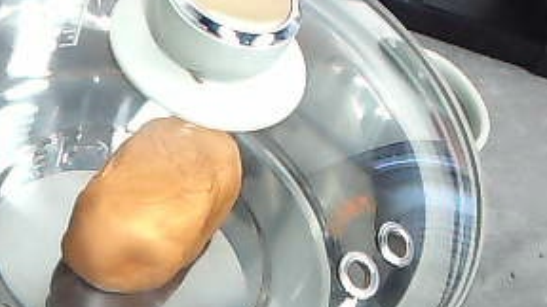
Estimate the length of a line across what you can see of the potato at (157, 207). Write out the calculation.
Real size ≈ 5.2 cm
Edge pixels: (104, 165), (204, 245)
Size in pixels = √((204 - 104)² + (245 - 165)²) = 128 px
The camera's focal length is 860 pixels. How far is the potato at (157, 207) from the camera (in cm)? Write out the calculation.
Depth = focal length · real size / size in pixels = 860 · 5.2 / 128 = 34.9 cm
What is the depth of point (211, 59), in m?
0.27
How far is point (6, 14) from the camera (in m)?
0.36
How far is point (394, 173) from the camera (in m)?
0.38
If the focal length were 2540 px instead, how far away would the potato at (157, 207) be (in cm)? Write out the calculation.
Depth = focal length · real size / size in pixels = 2540 · 5.2 / 128 = 103.2 cm
